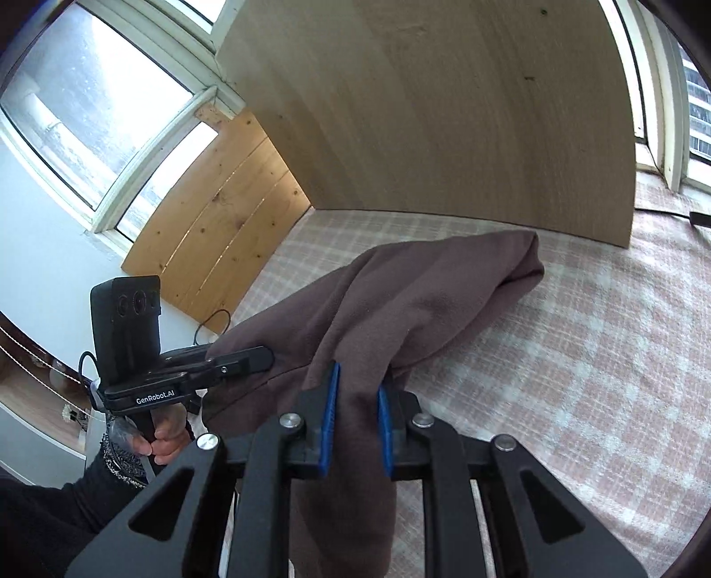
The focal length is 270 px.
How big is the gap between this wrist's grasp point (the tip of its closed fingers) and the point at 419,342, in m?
0.033

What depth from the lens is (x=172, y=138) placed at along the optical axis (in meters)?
0.420

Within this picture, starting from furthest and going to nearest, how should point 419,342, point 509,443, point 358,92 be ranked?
point 358,92 > point 419,342 > point 509,443

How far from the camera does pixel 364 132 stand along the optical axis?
1.032ft

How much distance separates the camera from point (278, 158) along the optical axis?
1.781 ft

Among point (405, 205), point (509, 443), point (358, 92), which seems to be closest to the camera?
point (509, 443)

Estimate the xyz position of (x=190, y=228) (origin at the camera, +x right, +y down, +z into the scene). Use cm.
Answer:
(-33.6, -13.5, 47.1)

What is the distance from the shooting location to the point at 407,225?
1.259 ft

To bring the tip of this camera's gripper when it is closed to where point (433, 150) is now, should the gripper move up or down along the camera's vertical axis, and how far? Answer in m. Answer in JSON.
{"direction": "up", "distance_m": 0.200}

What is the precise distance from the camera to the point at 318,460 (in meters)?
0.066

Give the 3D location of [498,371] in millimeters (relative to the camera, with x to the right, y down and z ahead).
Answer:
(126, 67, 215)

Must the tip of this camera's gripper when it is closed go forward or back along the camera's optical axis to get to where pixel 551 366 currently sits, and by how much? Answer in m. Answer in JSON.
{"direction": "forward", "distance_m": 0.058}

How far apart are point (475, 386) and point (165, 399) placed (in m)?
0.243

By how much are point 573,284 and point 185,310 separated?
646 millimetres

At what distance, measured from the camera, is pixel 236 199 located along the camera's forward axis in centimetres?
51.3

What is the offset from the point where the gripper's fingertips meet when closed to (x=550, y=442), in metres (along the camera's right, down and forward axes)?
(0.152, 0.081, 0.025)

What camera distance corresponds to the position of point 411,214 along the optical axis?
0.391m

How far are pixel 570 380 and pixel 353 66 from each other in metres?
0.386

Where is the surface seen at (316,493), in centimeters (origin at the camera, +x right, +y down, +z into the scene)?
(-1.9, 9.4, 10.4)

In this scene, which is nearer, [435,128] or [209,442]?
[209,442]

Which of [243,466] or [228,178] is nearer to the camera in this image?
[243,466]

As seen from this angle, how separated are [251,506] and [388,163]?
37.0cm

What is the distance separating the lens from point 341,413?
108mm

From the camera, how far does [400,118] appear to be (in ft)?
0.871

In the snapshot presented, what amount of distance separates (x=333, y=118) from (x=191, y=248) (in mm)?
374

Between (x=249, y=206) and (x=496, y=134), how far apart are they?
491 millimetres

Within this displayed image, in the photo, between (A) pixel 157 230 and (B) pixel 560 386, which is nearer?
(B) pixel 560 386
